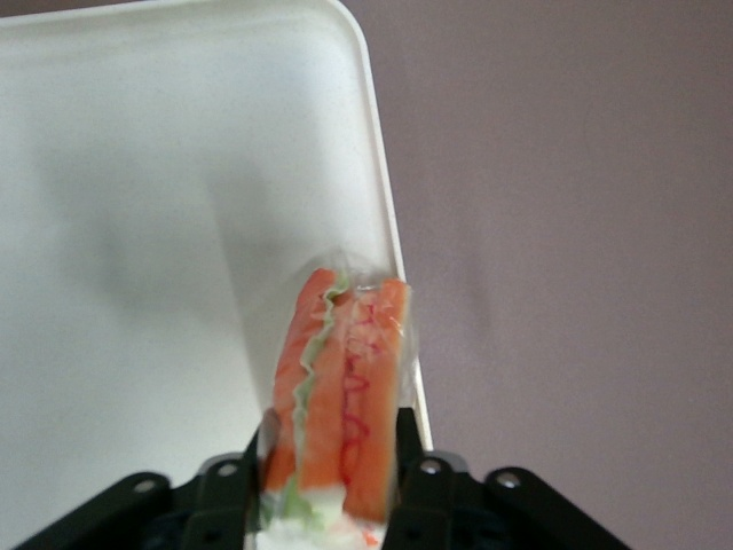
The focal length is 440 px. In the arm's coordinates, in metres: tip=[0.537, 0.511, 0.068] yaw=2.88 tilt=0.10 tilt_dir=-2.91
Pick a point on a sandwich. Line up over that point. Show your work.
Sandwich: at (340, 384)
Spot straight below the gripper: (343, 427)
Gap right in the image ≈ -0.001 m
Gap up in the image ≈ 0.022 m
Image right, in the arm's axes = (cos(yaw), sin(yaw)) = (cos(2.88), sin(2.88)) = (-0.966, 0.259)
Image up, in the arm's axes = (-sin(yaw), cos(yaw)) = (-0.259, -0.966)
Move = gap right × image right + gap up × image up = -0.001 × (-0.966, 0.259) + 0.022 × (-0.259, -0.966) = (-0.005, -0.022) m
Target = tip + move = (0.537, 0.511) + (-0.005, -0.022) = (0.532, 0.489) m
Length of the move = √((-0.005)² + (-0.022)²) = 0.023 m
Already lined up (within 0.02 m)? 0.023 ≥ 0.02, so no
